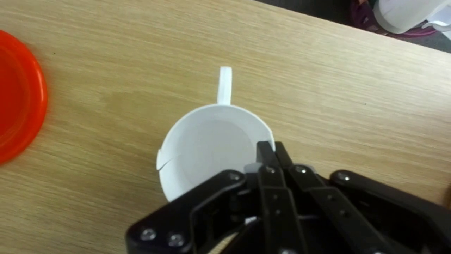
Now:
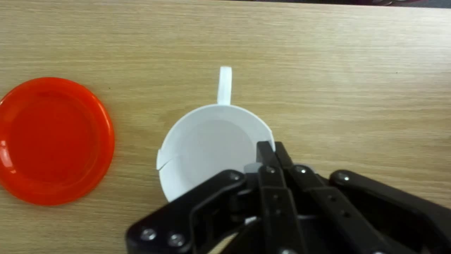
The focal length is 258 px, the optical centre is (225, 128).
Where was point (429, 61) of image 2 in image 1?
[401, 99]
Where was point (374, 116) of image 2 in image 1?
[333, 144]
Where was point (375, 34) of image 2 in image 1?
[352, 59]
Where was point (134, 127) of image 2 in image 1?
[73, 102]
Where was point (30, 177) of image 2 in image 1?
out of view
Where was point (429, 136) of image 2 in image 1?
[384, 178]
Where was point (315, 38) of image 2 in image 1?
[289, 49]
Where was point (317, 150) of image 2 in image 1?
hidden
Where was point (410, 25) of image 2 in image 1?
[390, 58]
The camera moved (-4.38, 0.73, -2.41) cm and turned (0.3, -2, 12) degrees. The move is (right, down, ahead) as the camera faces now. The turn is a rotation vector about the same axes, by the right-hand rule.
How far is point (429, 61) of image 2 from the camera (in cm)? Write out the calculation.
Match in image 1: (401, 99)
Lens distortion: small
Corrected for the turn = (401, 99) rotated by (-0.3, 2, -12) degrees = (404, 62)
Disparity in x = 404 - 429 = -25 px
Pixels from centre = 404 - 225 = 179 px
Depth = (focal length * move right - pixels from centre * move ahead) / disparity = (258 * (-4.38) - 179 * (-2.41)) / (-25) = (-1130.04 - (-431.39)) / (-25) = -698.65 / (-25) = 27.9 cm
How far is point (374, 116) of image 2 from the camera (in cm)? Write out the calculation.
Match in image 1: (333, 144)
Lens distortion: small
Corrected for the turn = (333, 144) rotated by (-0.3, 2, -12) degrees = (345, 121)
Disparity in x = 345 - 374 = -29 px
Pixels from centre = 345 - 225 = 120 px
Depth = (focal length * move right - pixels from centre * move ahead) / disparity = (258 * (-4.38) - 120 * (-2.41)) / (-29) = (-1130.04 - (-289.2)) / (-29) = -840.84 / (-29) = 29.0 cm
